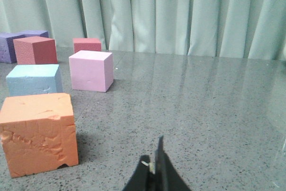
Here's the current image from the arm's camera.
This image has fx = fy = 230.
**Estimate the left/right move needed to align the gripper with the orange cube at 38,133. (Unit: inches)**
Maybe 4.2 in to the left.

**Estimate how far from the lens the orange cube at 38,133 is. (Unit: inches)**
I'd say 8.5 in.

